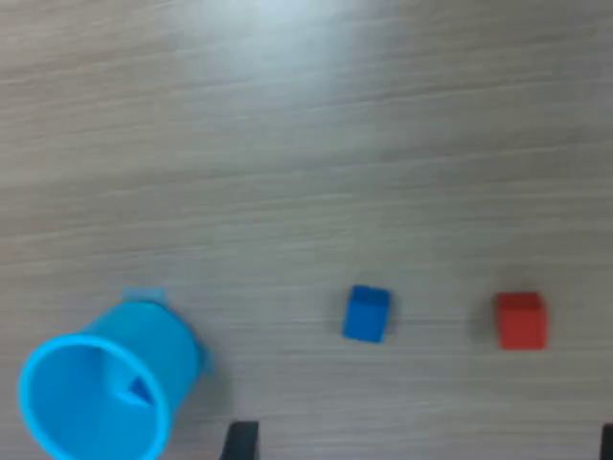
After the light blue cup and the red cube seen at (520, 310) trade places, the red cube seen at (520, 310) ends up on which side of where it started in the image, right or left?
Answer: left
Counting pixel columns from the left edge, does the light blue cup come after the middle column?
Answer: no
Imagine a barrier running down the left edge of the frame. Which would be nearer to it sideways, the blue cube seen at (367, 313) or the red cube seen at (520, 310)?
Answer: the blue cube
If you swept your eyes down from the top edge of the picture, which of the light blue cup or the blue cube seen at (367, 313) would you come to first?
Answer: the blue cube
